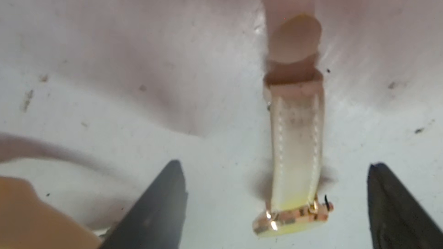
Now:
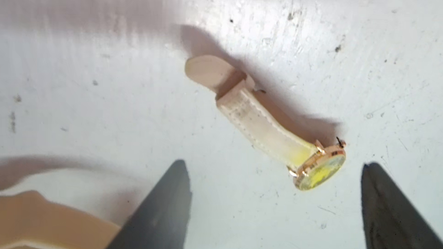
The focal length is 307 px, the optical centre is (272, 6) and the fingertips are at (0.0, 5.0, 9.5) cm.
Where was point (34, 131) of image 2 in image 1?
[48, 117]
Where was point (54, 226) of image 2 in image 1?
[39, 237]
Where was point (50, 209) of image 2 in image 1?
[39, 211]
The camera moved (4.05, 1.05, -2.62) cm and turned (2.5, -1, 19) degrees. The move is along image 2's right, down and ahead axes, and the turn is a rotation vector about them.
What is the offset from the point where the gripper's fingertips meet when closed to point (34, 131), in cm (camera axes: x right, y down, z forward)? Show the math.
Same point in image 1: (48, 117)
Lens distortion: small
Corrected for the turn = (48, 117) rotated by (-2.5, 1, -19) degrees = (102, 198)
Disparity in x = 102 − 34 = 68 px
Pixels from centre = 102 − 272 = -170 px
Depth = (focal length × move right − pixels from centre × move ahead) ÷ disparity = (307 × 4.05 − (-170) × (-2.62)) ÷ 68 = (1243.35 − 445.4) ÷ 68 = 797.95 ÷ 68 = 11.7 cm
Right of the camera ≈ -9.1 cm
Down from the camera ≈ 4.5 cm
From the fingertips = (right, down, depth) − fingertips = (-9.1, 4.5, 11.7) − (0.0, 5.0, 9.5) = (-9.1, -0.5, 2.2) cm
Would closing now pinch that exact spot? no
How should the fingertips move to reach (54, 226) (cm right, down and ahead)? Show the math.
Same point in image 1: (39, 237)
Lens distortion: small
Corrected for the turn = (39, 237) rotated by (-2.5, 1, -19) degrees = (130, 321)
Disparity in y = 321 − 226 = 95 px
Pixels from centre = 321 − 6 = 315 px
Depth = (focal length × move down − pixels from centre × move ahead) ÷ disparity = (307 × 1.05 − 315 × (-2.62)) ÷ 95 = (322.35 − (-825.3)) ÷ 95 = 1147.65 ÷ 95 = 12.1 cm
Right of the camera ≈ -8.7 cm
Down from the camera ≈ 8.1 cm
From the fingertips = (right, down, depth) − fingertips = (-8.7, 8.1, 12.1) − (0.0, 5.0, 9.5) = (-8.7, 3.1, 2.6) cm
Would closing now pinch that exact spot? no
